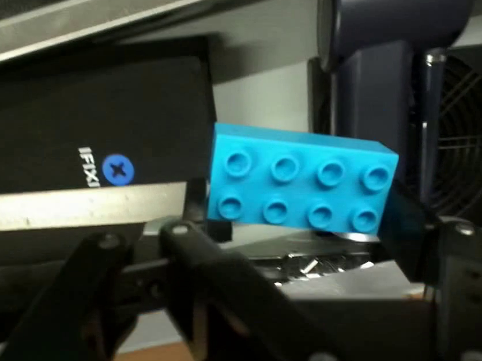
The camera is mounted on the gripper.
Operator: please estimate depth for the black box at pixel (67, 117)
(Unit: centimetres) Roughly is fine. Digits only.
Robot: 30
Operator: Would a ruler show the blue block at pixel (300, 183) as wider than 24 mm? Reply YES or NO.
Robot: YES
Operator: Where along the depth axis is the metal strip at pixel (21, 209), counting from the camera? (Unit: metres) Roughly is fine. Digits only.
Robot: 0.32
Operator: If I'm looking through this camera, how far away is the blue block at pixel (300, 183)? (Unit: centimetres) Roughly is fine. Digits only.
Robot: 15
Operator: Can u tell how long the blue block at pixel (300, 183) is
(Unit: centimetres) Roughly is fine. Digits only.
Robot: 7
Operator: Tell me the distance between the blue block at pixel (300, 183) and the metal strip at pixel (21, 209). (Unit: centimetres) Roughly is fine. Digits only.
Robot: 24
